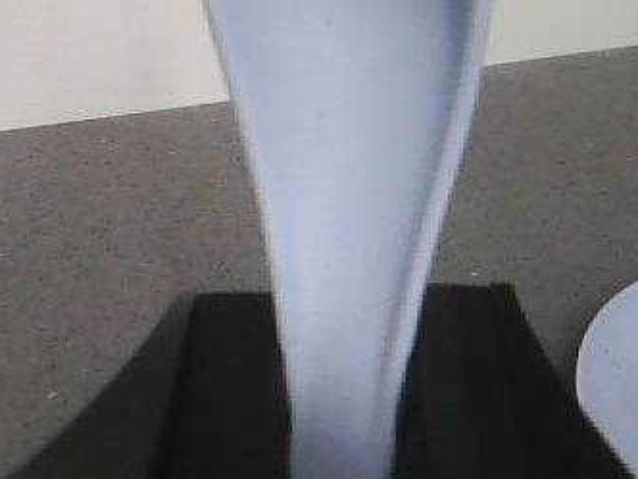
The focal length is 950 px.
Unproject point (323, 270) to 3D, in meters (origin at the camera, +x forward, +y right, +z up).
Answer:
(0.106, 0.001, -0.003)

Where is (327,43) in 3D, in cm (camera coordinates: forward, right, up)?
(11.2, 0.1, 2.3)

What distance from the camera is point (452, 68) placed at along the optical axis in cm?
10.9

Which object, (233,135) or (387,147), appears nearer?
(387,147)

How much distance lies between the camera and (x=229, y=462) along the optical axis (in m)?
0.086

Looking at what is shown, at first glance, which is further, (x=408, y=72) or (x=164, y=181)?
(x=164, y=181)

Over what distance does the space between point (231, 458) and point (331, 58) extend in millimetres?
49

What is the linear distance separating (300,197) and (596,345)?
14.57 inches

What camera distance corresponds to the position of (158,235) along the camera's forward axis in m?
0.578

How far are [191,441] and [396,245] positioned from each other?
0.112 feet

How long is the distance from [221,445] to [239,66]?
43 mm

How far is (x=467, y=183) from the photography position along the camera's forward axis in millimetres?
618

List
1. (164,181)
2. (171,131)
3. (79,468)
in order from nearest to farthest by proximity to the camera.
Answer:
(79,468) < (164,181) < (171,131)

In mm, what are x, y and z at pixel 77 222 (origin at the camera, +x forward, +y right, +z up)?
(591, -148, 11)

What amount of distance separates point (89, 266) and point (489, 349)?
1.561 ft

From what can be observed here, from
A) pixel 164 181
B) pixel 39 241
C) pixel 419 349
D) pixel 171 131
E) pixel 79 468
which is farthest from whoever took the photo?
pixel 171 131

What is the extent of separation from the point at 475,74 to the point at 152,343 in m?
0.046

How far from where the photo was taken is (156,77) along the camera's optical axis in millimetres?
701

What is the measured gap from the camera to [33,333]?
0.509 m

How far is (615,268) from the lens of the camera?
1.786 feet

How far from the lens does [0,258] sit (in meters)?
0.562

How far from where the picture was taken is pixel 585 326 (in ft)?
1.650

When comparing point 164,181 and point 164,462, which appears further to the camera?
point 164,181
